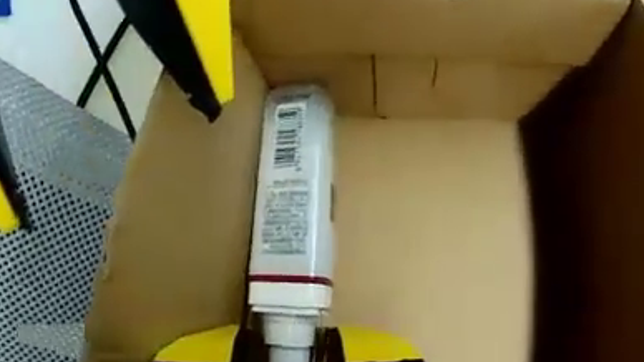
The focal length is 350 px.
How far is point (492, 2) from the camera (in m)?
0.086
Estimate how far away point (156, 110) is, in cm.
8.2
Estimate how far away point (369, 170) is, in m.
0.152
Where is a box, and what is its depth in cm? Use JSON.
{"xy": [553, 215], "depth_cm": 11.9}
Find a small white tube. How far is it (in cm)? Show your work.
Location: (291, 256)
Edge pixels: (254, 233), (332, 233)
Apparent size = 332 - 254 = 78 px
Physical size ≈ 2.8 cm
Distance = focal length × physical size / apparent size = 350 × 2.8 / 78 = 12.6 cm
